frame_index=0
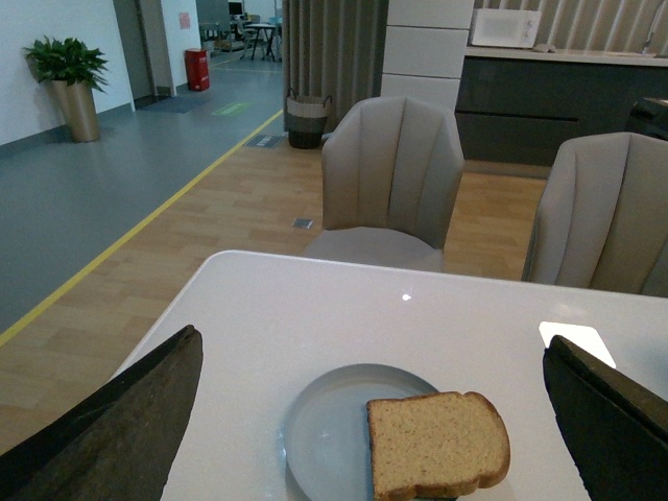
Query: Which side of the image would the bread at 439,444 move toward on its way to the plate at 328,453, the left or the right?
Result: left
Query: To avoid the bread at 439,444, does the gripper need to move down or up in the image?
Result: up
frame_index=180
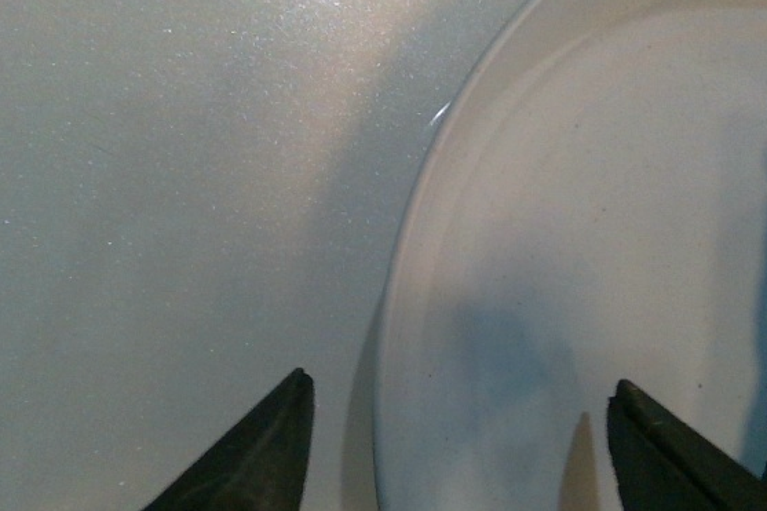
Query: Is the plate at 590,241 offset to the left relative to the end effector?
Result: no
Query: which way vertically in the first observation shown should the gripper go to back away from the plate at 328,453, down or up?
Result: up
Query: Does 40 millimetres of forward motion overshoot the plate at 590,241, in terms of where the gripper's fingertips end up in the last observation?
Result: yes
